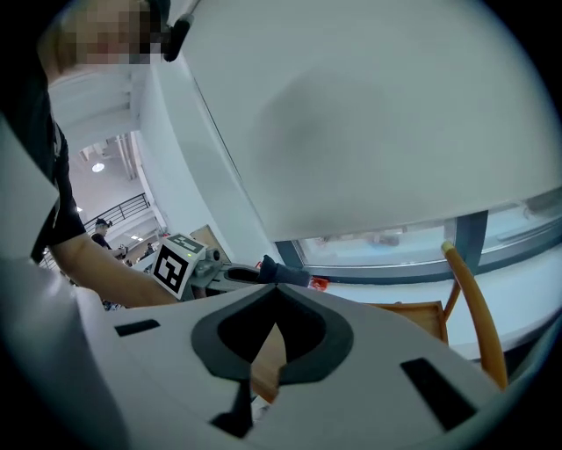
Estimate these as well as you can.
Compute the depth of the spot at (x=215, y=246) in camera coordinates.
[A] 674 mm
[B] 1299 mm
A
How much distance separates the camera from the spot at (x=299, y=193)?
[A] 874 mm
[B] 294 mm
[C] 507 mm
C
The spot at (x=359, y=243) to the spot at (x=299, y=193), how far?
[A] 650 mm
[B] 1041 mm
A
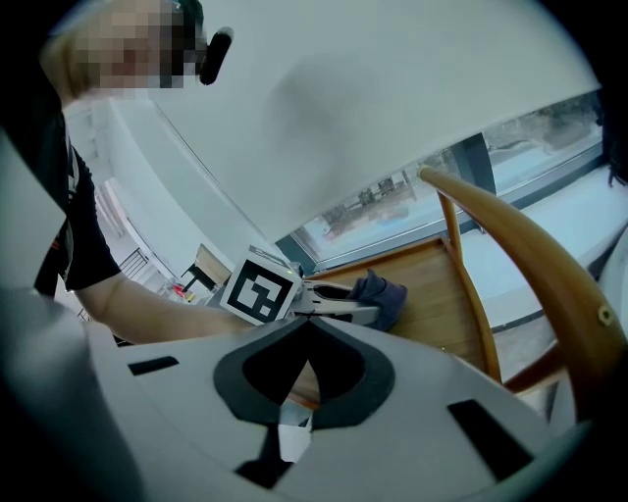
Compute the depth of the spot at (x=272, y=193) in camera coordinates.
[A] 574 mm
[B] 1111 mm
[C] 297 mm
A
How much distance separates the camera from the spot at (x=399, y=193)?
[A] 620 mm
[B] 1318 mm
A
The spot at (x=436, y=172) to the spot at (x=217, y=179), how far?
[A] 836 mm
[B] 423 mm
A
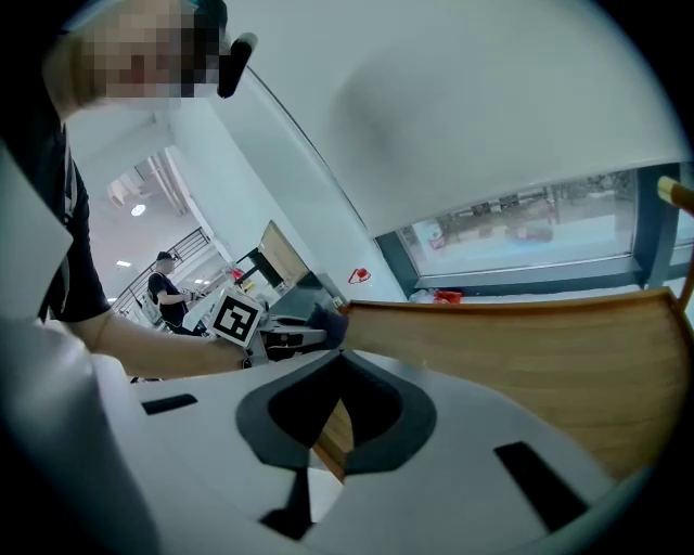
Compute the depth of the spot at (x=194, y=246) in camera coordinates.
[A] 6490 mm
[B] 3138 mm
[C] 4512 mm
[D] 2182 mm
C
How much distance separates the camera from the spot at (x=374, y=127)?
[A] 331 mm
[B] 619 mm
A
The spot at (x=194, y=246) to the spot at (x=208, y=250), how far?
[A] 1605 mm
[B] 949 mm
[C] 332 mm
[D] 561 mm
D
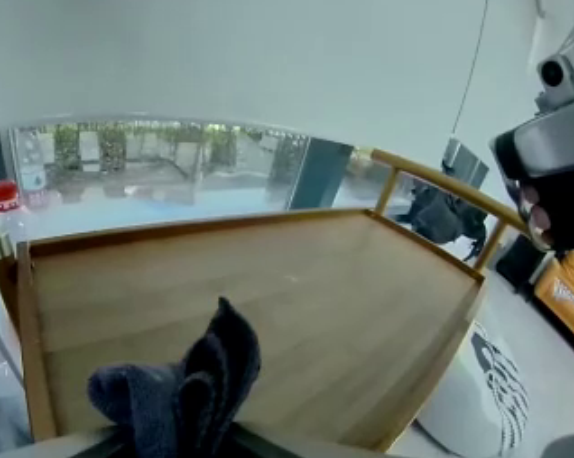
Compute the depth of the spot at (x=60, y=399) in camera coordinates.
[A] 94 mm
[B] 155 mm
A
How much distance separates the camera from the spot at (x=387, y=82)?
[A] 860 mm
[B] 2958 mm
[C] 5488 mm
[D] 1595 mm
A
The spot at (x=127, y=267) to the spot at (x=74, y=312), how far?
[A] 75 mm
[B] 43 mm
A
